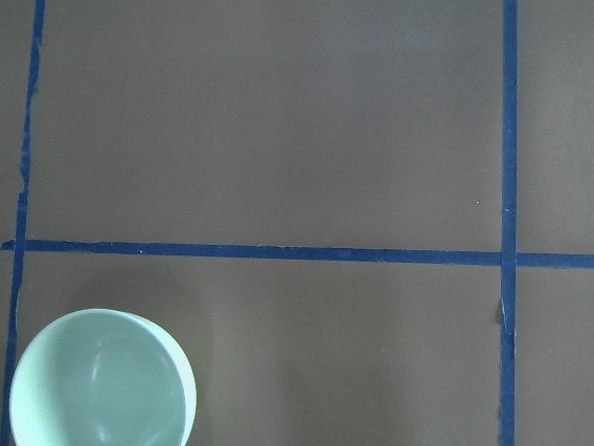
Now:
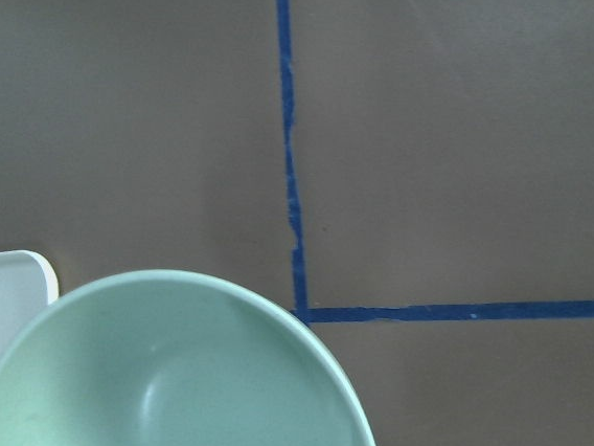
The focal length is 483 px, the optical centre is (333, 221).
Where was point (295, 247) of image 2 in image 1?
[22, 190]
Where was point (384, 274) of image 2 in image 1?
[84, 217]
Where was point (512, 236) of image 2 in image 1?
[174, 195]
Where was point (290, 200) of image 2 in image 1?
[23, 153]
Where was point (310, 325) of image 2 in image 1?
[24, 252]
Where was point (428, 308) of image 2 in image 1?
[111, 244]
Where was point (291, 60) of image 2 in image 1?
[40, 42]
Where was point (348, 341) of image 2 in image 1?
[51, 266]
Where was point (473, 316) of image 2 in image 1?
[140, 252]
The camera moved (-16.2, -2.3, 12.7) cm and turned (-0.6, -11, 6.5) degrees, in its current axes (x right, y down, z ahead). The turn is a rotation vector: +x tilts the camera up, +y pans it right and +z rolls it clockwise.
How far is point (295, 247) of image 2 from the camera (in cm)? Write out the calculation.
In image 1: (22, 190)
Lens distortion: small
With the camera's turn undone = (22, 190) rotated by (0.6, 11, -6.5) degrees = (138, 215)
Parallax in x = 138 - 295 = -157 px
Pixels from centre = 138 - 333 = -195 px
Depth = (focal length * move right - pixels from centre * move ahead) / parallax = (483 * (-16.2) - (-195) * 12.7) / (-157) = (-7824.6 - (-2476.5)) / (-157) = -5348.1 / (-157) = 34.1 cm
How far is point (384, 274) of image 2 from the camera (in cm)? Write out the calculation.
In image 1: (84, 217)
Lens distortion: small
With the camera's turn undone = (84, 217) rotated by (0.6, 11, -6.5) degrees = (193, 234)
Parallax in x = 193 - 384 = -191 px
Pixels from centre = 193 - 333 = -140 px
Depth = (focal length * move right - pixels from centre * move ahead) / parallax = (483 * (-16.2) - (-140) * 12.7) / (-191) = (-7824.6 - (-1778)) / (-191) = -6046.6 / (-191) = 31.7 cm
